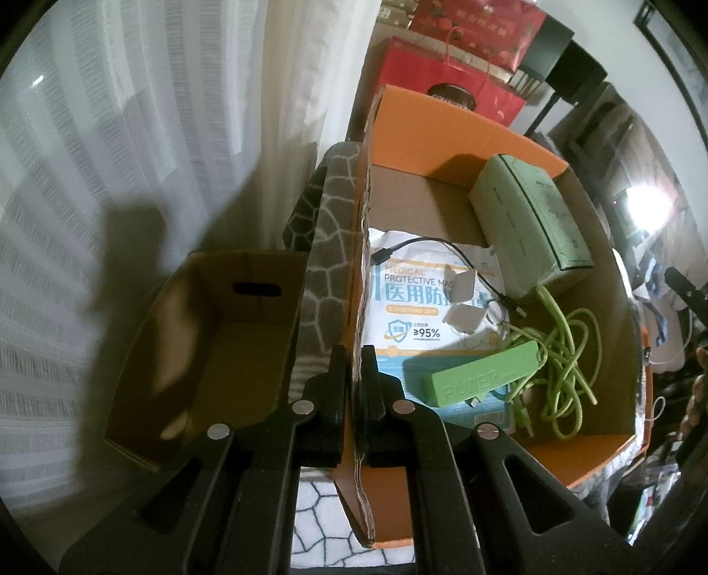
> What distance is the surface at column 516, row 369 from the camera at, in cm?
around 17.0 cm
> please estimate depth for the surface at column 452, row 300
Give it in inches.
around 8.3 in
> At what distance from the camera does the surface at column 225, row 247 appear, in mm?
around 398 mm
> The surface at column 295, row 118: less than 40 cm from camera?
yes
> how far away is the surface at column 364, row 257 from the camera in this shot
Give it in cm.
around 11.7 cm
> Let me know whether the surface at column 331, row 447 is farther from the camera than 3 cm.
yes
